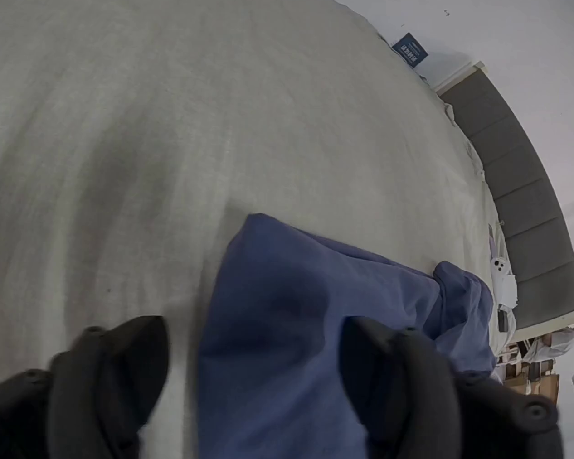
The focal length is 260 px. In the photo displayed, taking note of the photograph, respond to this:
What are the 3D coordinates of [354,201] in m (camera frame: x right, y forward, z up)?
(0.060, 0.223, 0.024)

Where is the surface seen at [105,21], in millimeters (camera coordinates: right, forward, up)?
(-129, 111, 151)

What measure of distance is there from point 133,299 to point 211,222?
0.184 feet

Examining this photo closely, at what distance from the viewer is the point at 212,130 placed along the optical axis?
14.7cm

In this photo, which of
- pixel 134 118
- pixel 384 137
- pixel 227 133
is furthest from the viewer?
pixel 384 137

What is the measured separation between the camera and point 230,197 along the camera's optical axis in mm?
142

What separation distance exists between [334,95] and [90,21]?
25.6cm

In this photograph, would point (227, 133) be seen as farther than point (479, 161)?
No

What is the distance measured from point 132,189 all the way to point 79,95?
0.221ft

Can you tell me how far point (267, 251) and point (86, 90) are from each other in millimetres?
138

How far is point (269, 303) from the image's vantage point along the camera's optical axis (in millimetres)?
130

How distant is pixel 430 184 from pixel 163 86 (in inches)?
16.26

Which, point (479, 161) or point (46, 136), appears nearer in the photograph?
point (46, 136)

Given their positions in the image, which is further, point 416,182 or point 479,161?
point 479,161

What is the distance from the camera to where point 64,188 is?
8.4 cm

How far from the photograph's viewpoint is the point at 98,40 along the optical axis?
0.107 m

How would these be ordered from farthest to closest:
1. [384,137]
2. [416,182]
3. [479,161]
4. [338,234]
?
[479,161] → [416,182] → [384,137] → [338,234]

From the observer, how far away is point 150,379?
0.266 feet

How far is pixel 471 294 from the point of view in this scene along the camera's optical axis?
244mm

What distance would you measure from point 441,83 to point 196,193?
1461mm

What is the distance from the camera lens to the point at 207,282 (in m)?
0.120

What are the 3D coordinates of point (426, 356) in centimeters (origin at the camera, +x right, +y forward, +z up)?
(4.5, 6.9, -4.1)

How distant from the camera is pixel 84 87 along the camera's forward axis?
98 millimetres
